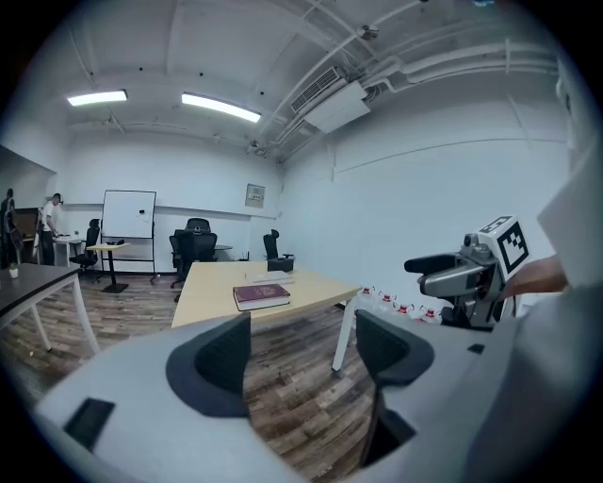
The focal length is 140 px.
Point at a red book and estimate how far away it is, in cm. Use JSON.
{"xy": [262, 296], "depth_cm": 53.9}
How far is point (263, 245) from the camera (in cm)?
356.6
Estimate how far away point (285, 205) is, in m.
3.417
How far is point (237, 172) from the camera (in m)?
2.970
